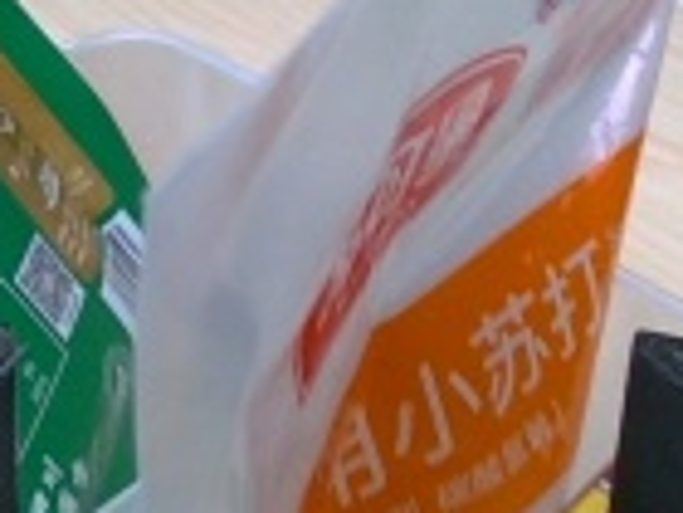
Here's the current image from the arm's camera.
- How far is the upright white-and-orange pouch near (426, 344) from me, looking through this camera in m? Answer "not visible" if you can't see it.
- 0.122 m.
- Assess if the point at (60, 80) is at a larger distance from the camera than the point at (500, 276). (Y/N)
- Y.
